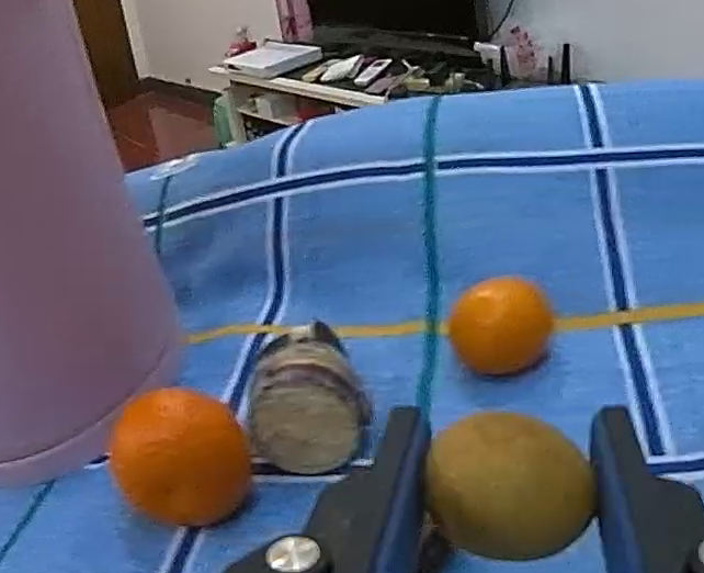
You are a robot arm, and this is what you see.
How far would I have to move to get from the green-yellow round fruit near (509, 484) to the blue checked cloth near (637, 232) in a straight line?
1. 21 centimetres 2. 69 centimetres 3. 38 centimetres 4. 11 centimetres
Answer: 1
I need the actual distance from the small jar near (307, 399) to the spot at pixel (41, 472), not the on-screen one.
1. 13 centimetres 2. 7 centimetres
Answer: 1
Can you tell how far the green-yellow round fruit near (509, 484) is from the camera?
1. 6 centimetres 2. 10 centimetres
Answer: 2
